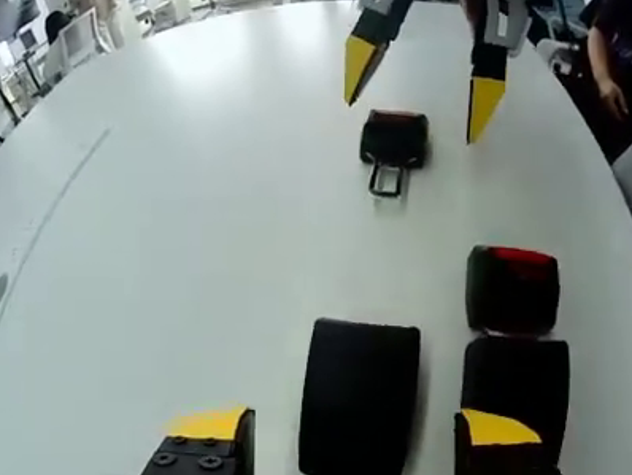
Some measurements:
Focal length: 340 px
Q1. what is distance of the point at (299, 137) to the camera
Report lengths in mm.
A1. ~278 mm.

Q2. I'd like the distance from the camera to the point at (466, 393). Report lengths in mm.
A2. ~126 mm.

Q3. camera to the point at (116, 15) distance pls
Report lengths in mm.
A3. ~2075 mm.

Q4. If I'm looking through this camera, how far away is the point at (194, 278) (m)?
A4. ~0.210 m.

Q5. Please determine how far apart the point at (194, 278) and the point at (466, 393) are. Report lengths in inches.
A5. ~6.8 in.

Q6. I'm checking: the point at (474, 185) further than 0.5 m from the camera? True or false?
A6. False.

